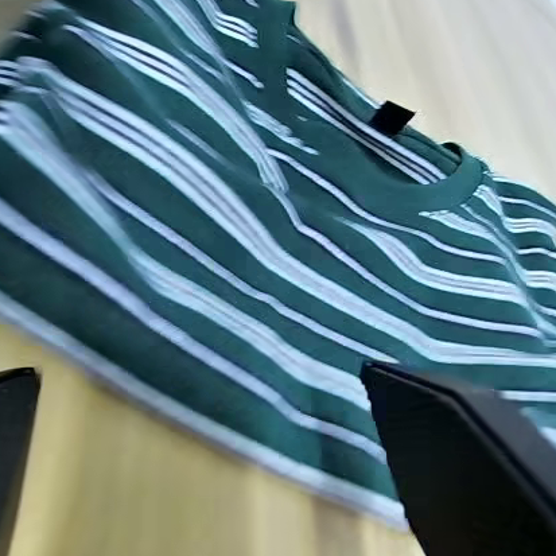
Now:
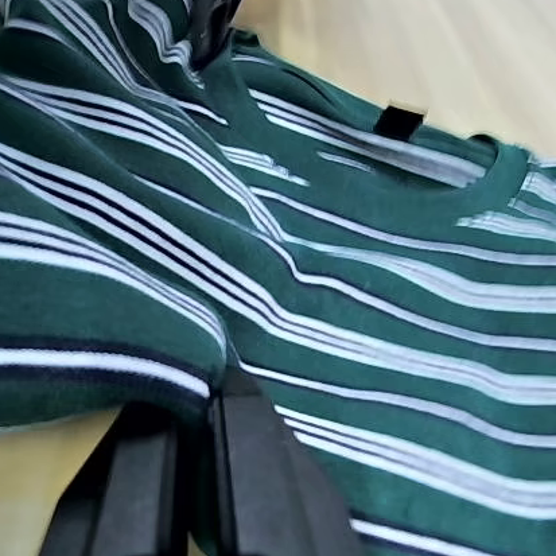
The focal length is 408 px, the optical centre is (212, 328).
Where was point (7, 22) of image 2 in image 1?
out of view
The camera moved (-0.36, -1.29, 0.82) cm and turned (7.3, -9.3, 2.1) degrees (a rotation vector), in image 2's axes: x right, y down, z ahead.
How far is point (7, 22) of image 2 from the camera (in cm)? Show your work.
In image 1: out of view, so can't triangulate
Depth by eye ~ 13.3 cm
